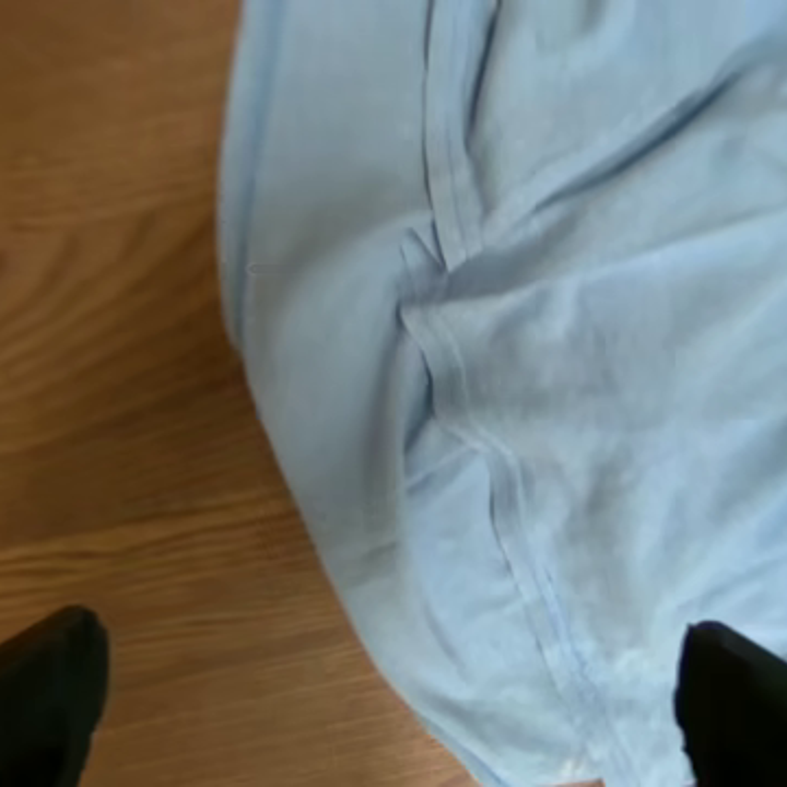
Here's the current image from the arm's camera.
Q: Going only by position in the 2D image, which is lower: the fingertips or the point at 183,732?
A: the point at 183,732
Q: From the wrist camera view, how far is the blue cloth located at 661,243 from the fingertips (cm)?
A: 24.3
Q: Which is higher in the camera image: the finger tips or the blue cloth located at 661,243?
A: the blue cloth located at 661,243
